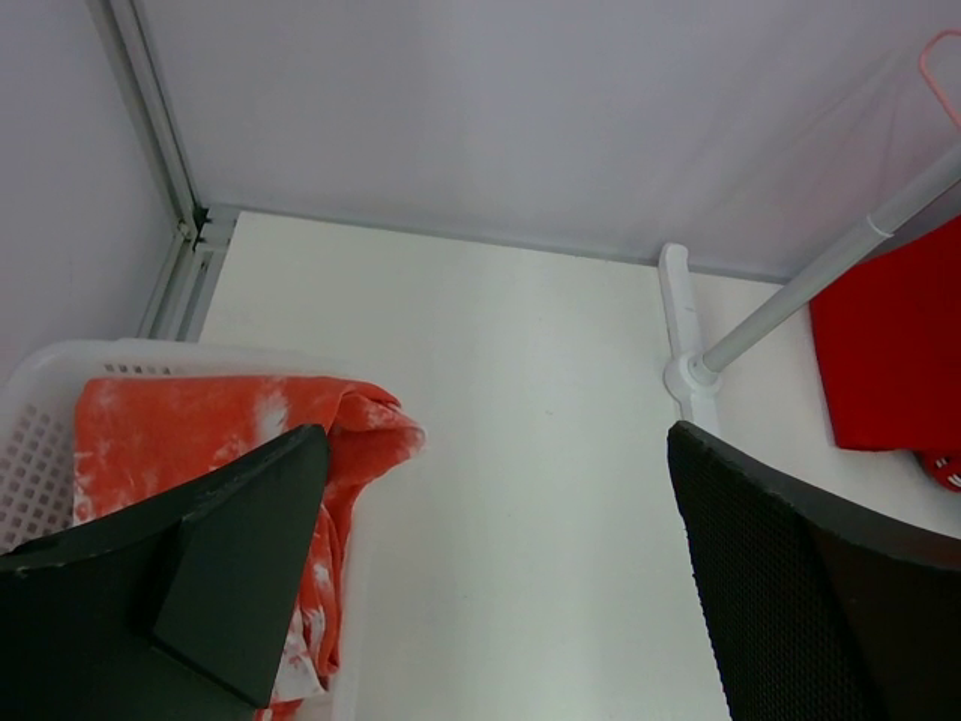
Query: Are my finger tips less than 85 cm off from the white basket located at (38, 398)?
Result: Yes
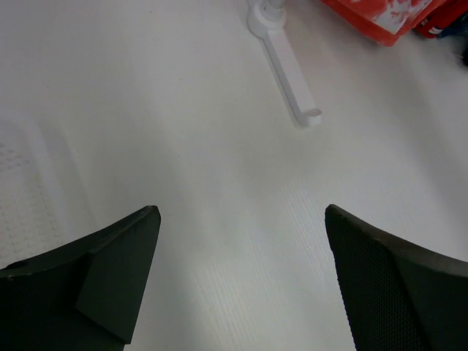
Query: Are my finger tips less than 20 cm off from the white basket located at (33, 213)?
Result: No
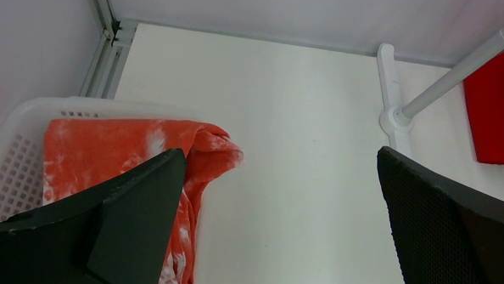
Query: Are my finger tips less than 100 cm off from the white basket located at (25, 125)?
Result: Yes
